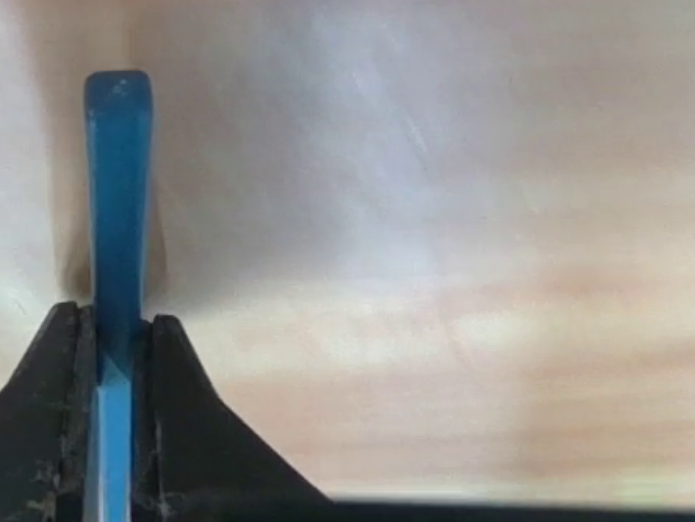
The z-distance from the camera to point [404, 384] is 187mm.
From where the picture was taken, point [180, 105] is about 116mm away.
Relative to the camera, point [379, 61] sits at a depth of 114mm.
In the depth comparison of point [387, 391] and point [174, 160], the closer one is point [174, 160].
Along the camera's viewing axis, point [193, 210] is 134mm out.
